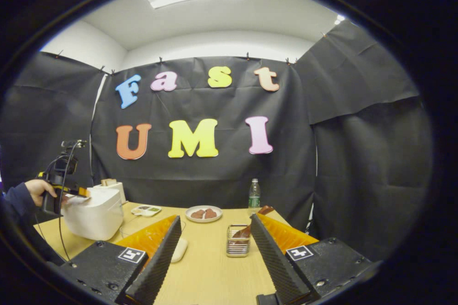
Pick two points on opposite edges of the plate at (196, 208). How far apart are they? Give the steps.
Physical size ≈ 19.8 cm
Edge pixels: (185, 214), (222, 214)
Size in pixels = 222 - 185 = 37 px
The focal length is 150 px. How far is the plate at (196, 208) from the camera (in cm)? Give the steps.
Depth = focal length · physical size / size in pixels = 150 · 19.8 / 37 = 80.3 cm
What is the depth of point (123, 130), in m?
0.985
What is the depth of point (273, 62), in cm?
106.8
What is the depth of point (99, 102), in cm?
90.5
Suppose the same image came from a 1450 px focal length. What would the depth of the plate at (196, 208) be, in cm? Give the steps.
Depth = focal length · physical size / size in pixels = 1450 · 19.8 / 37 = 775.9 cm
